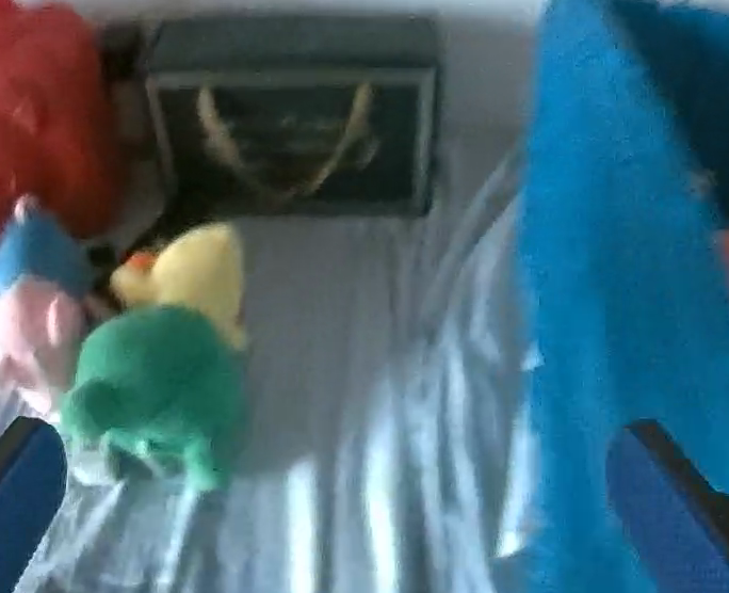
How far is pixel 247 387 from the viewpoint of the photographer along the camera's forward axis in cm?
51.7

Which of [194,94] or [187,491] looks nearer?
[187,491]

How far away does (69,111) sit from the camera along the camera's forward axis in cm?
51.2

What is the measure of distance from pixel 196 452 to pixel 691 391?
1.110ft

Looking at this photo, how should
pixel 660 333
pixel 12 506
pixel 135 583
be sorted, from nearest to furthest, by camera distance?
1. pixel 12 506
2. pixel 660 333
3. pixel 135 583

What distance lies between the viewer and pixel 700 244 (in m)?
0.21

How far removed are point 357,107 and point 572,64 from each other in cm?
25.8

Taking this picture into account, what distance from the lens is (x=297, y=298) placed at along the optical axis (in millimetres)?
580

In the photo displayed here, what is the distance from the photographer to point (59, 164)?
0.53 m

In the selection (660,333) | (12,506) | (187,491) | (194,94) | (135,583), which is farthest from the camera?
(194,94)

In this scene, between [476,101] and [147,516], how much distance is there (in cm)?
56.3

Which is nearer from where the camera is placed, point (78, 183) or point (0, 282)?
point (0, 282)

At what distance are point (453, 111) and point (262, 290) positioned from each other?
327 millimetres

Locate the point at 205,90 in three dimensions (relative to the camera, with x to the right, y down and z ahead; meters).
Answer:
(-0.139, -0.178, 0.542)

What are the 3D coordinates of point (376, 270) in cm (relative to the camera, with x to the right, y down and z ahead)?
(1.1, -2.4, 60.0)

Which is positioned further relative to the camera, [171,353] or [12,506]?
[171,353]

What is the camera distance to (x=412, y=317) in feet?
1.84

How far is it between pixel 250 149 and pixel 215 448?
0.925 ft

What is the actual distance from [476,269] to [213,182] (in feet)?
0.87

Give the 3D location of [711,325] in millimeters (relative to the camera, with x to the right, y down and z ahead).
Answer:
(116, 12, 200)

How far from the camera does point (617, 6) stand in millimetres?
392

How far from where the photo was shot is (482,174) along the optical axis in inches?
26.97

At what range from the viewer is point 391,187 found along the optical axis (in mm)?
627
